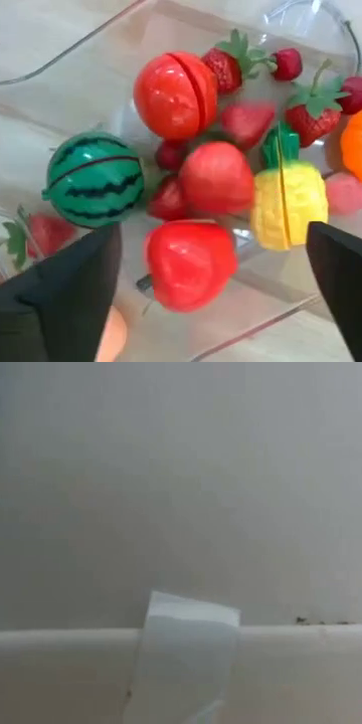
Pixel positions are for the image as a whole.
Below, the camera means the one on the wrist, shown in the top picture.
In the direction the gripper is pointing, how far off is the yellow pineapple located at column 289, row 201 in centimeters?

7.8 centimetres

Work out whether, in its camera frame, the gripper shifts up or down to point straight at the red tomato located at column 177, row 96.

up

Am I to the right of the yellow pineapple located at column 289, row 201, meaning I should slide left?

no

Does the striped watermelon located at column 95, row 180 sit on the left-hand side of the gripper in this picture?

yes

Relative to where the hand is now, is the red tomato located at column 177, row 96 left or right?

left

